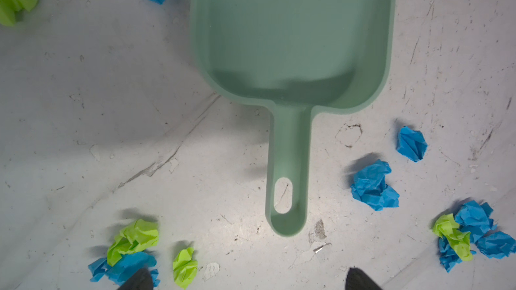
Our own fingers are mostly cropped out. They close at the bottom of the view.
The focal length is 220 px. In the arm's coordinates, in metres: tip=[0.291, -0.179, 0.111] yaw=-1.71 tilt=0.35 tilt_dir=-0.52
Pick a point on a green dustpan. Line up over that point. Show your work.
Green dustpan: pixel (291, 23)
Where the gripper would land: (233, 204)
Gap right in the picture ≈ 0.045 m
Gap up in the picture ≈ 0.134 m
Picture right, in the arm's axes = (cos(yaw), sin(yaw)) = (cos(-1.71), sin(-1.71)) = (-0.139, -0.990)
Picture up, in the arm's axes = (-sin(yaw), cos(yaw)) = (0.990, -0.139)
Move = gap right · picture right + gap up · picture up = 0.045 · (-0.139, -0.990) + 0.134 · (0.990, -0.139) = (0.126, -0.063) m
Goal = tip + move = (0.291, -0.179) + (0.126, -0.063) = (0.417, -0.242) m
Length of the move = √(0.126² + (-0.063)²) = 0.141 m
Lined up before the move (within 0.02 m)? 0.141 ≥ 0.02, so no
